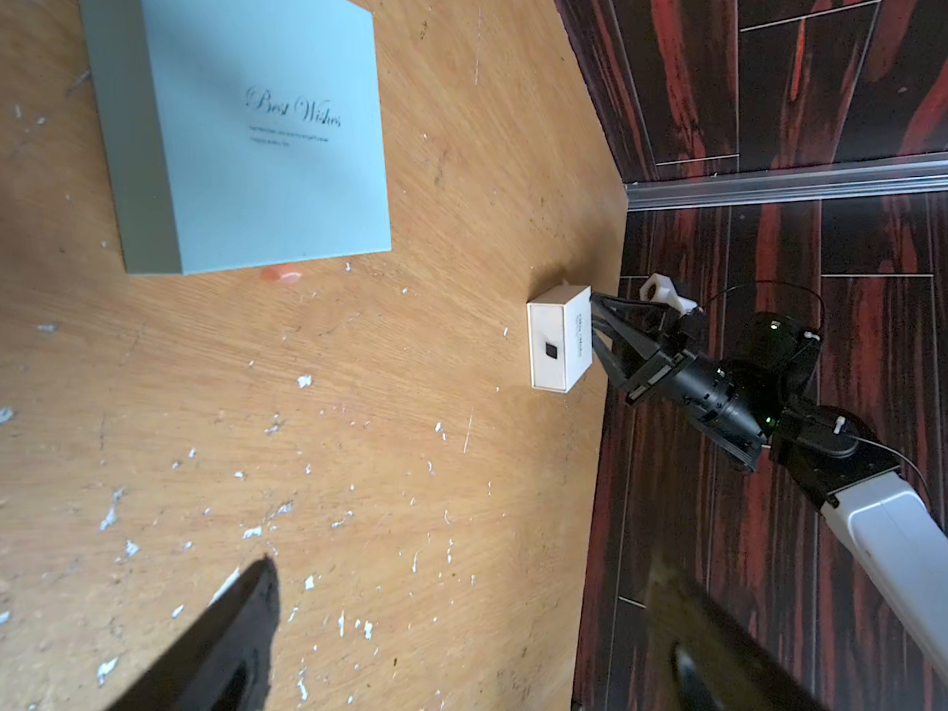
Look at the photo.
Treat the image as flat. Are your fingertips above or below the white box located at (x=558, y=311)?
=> In the image, the fingertips are below the white box located at (x=558, y=311).
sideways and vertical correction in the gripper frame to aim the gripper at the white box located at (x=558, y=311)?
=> Go 10.4 centimeters to the right and 10.3 centimeters down.
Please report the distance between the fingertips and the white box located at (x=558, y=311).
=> Looks like 35.4 centimeters.
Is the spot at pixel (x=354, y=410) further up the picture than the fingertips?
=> Yes.
